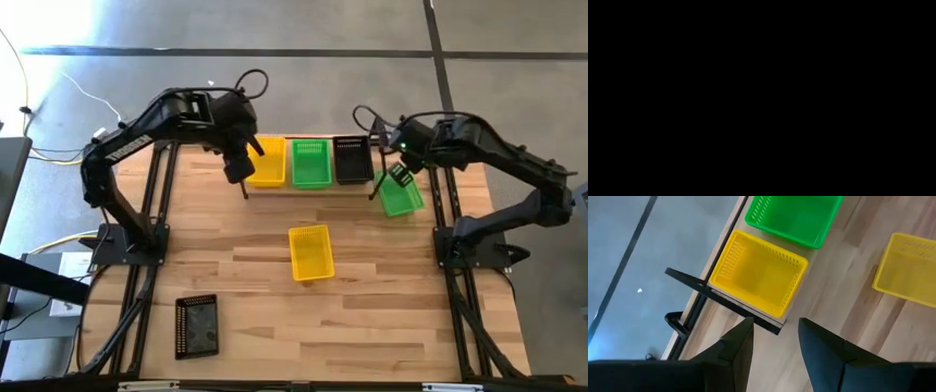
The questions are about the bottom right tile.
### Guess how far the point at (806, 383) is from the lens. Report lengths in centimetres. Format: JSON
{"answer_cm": 39.7}

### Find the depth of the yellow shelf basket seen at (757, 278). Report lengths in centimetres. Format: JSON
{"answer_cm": 40.6}

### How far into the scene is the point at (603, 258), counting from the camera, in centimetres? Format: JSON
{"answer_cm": 163.7}

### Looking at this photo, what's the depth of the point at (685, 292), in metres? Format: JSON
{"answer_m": 1.438}

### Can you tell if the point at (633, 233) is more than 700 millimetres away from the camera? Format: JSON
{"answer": true}

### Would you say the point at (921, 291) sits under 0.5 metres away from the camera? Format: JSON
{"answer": true}

